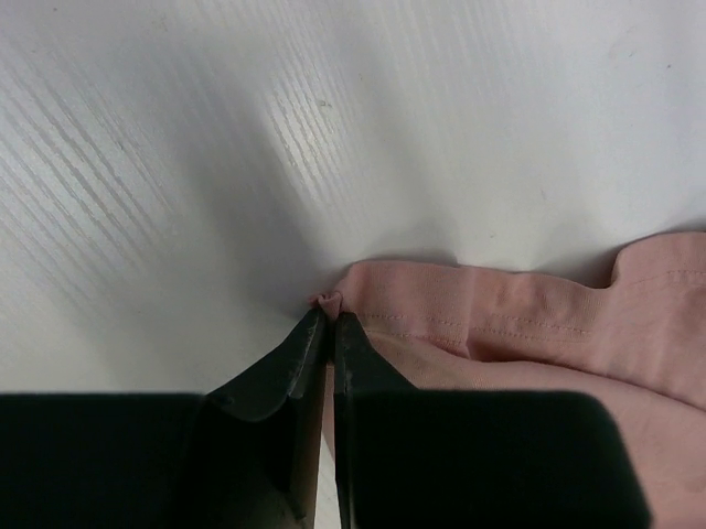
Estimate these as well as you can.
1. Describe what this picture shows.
A black gripper pinches the edge of a pinkish cloth with stitched seams over a white, wood-grained surface.
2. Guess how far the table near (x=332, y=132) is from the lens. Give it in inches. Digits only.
5.1
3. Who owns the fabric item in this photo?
The photo doesn't show who owns it, so I can't tell.
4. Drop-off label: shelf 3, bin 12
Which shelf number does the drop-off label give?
The label gives shelf 3.
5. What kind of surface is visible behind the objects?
It is a white surface with a faint wood-grain texture.
